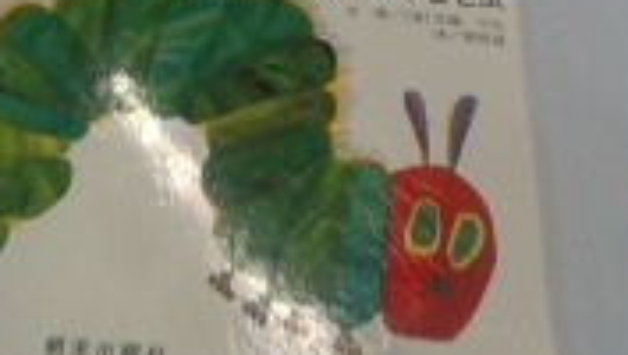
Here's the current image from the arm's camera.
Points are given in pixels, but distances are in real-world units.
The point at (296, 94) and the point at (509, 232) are 0.06 meters apart.
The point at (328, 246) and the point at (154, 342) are 0.04 meters apart.
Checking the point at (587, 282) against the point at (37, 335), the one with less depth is the point at (37, 335).
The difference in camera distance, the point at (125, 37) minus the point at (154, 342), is 0.03 meters.
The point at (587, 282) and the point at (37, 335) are 0.13 meters apart.
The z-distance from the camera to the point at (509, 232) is 0.19 meters.
